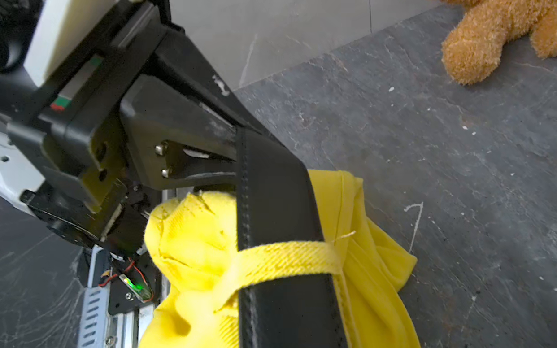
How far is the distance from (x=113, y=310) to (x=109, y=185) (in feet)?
1.046

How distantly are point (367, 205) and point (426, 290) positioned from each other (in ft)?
0.398

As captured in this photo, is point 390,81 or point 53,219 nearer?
point 53,219

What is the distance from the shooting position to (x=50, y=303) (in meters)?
0.459

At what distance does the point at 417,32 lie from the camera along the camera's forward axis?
53.7cm

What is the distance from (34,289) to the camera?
1.589 feet

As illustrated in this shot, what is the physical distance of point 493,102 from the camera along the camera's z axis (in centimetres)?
40.3

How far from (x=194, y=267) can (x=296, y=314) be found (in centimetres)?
8.6

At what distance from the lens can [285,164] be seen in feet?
0.452

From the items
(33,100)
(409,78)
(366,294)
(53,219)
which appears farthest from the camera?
(409,78)

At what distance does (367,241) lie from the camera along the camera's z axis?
0.318 m

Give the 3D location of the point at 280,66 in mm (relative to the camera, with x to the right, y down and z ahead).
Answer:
(8, -208, 671)

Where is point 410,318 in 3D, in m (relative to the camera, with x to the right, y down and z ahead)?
(0.129, 0.133, 0.271)

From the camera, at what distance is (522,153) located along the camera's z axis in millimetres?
348

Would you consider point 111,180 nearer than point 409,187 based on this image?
Yes

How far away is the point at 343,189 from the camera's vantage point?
335 mm

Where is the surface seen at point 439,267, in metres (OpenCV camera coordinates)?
(0.178, 0.097, 0.307)

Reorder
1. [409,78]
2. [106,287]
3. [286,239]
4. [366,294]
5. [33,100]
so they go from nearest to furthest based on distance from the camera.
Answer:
1. [286,239]
2. [33,100]
3. [366,294]
4. [106,287]
5. [409,78]

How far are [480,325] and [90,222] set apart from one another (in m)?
0.437

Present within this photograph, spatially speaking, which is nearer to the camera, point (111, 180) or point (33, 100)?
point (33, 100)

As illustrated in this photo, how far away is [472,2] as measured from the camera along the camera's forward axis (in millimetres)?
434

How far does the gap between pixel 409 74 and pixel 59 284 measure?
0.617m

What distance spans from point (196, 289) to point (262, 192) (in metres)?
0.072
